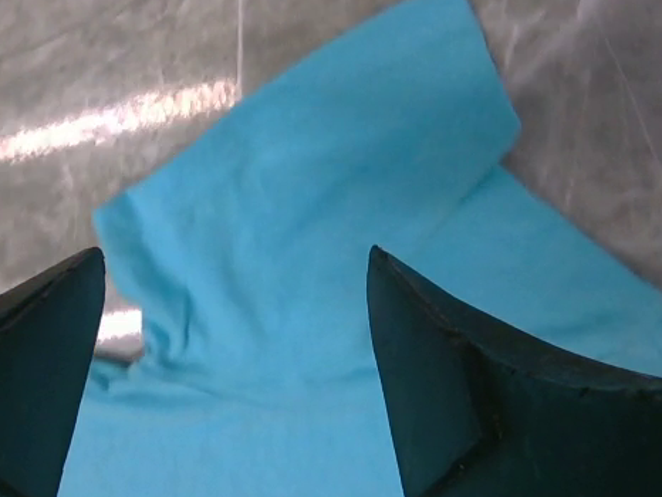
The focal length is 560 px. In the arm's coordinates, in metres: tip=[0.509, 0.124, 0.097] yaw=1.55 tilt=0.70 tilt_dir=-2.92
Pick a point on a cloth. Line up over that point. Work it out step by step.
Cloth: pixel (246, 428)
Where the gripper would land: (278, 204)
Gap right in the picture ≈ -0.014 m
Gap up in the picture ≈ -0.103 m
Picture right, in the arm's axes = (cos(yaw), sin(yaw)) = (cos(1.55), sin(1.55)) = (0.021, 1.000)
Picture up, in the arm's axes = (-sin(yaw), cos(yaw)) = (-1.000, 0.021)
Move = gap right × picture right + gap up × picture up = -0.014 × (0.021, 1.000) + (-0.103) × (-1.000, 0.021) = (0.103, -0.016) m
Target = tip + move = (0.509, 0.124) + (0.103, -0.016) = (0.612, 0.108) m
Distance to move = √(0.103² + (-0.016)²) = 0.104 m
Lined up before moving (within 0.02 m)? 0.104 ≥ 0.02, so no
